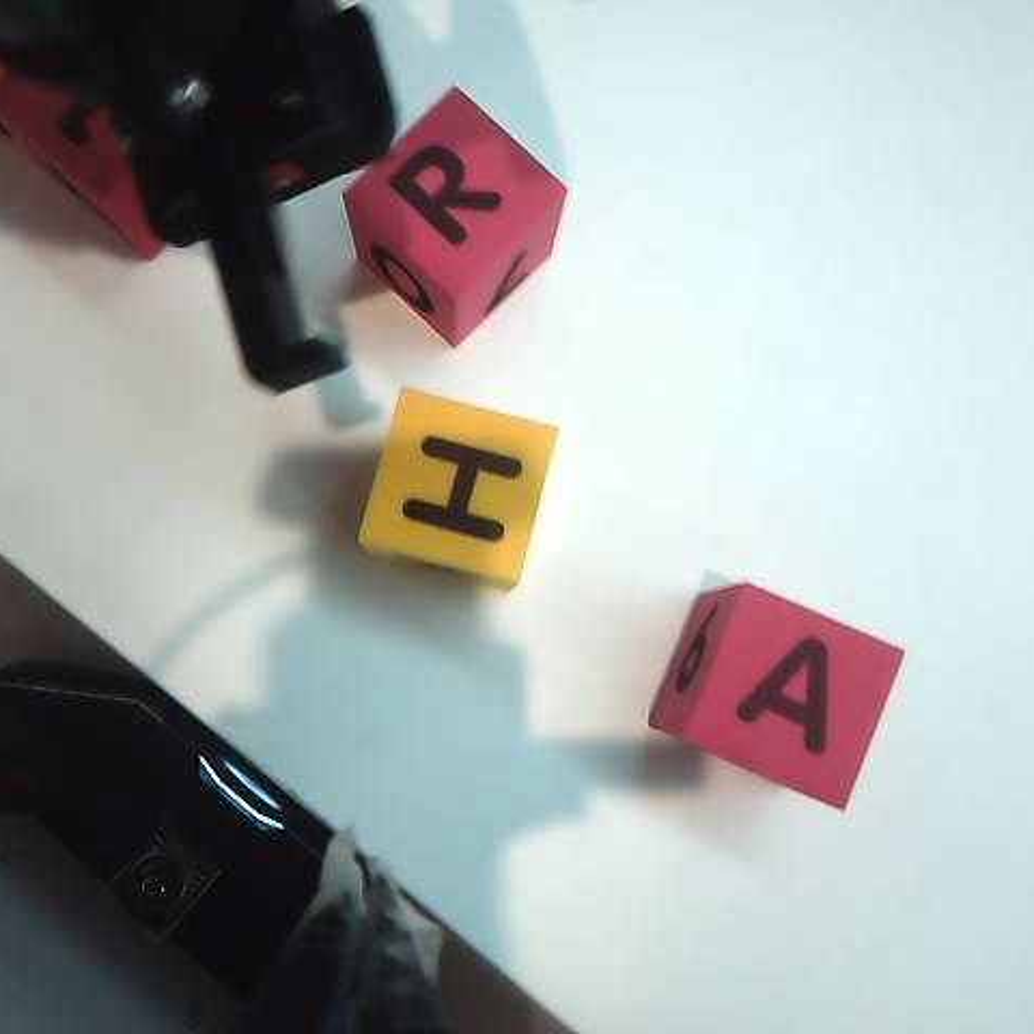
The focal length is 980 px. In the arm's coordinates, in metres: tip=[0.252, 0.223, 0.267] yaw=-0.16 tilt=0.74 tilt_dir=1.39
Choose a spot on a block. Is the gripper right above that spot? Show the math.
Block: pixel (774, 688)
Going straight down, the gripper lands at: (421, 757)
Offset right in the picture ~ 0.103 m
Offset up in the picture ~ 0.025 m
Picture right, in the arm's axes = (cos(yaw), sin(yaw)) = (cos(-0.16), sin(-0.16)) = (0.987, -0.159)
Picture up, in the arm's axes = (-sin(yaw), cos(yaw)) = (0.159, 0.987)
Move = offset right * picture right + offset up * picture up = 0.103 * (0.987, -0.159) + 0.025 * (0.159, 0.987) = (0.106, 0.008) m
Goal = tip + move = (0.252, 0.223) + (0.106, 0.008) = (0.358, 0.231) m
Length of the move = sqrt(0.106**2 + 0.008**2) = 0.106 m
Lined up (within 0.02 m)? 0.106 >= 0.02, so no
